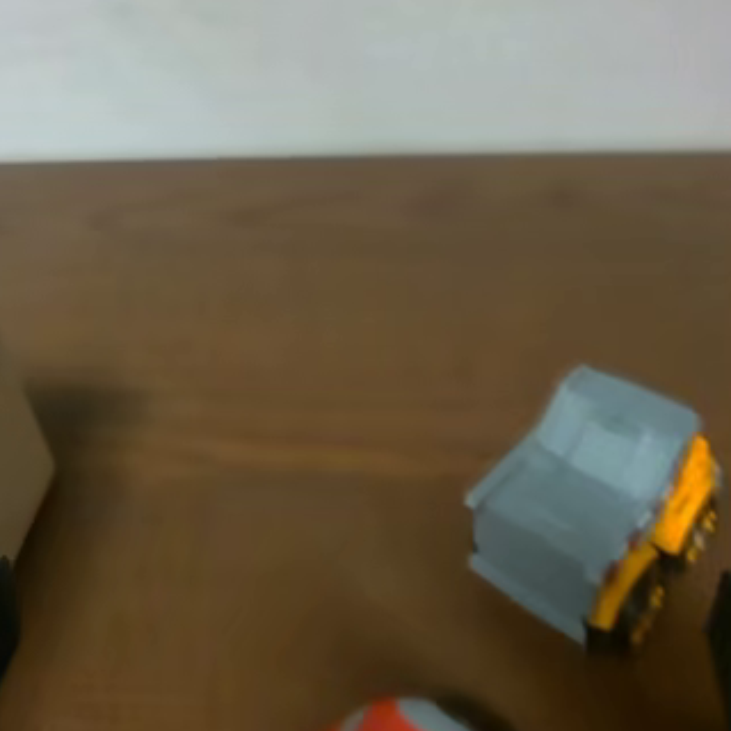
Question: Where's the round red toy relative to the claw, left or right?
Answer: right

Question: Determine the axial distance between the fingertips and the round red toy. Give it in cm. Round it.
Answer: 6cm

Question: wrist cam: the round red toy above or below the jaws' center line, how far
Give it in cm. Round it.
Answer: down 10cm

